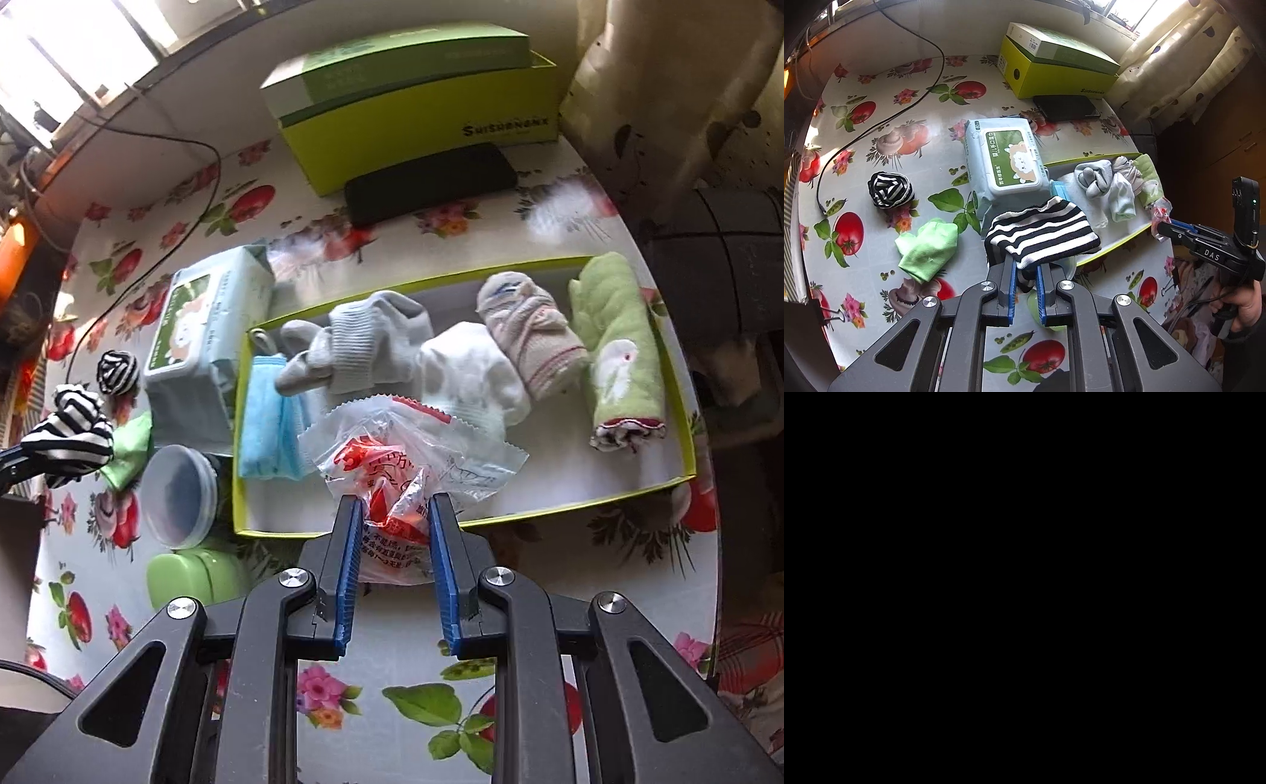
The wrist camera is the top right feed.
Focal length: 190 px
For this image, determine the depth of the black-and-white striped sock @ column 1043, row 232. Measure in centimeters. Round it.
11 cm or so.

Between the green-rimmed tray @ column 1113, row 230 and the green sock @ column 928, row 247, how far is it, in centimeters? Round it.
Roughly 30 cm.

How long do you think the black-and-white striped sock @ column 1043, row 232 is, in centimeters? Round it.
7 cm or so.

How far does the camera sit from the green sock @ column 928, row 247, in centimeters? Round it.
About 20 cm from the camera.

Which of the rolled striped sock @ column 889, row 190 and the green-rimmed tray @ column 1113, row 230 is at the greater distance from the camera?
I'd go with the green-rimmed tray.

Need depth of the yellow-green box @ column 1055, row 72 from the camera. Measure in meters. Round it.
Depth: 0.31 m.

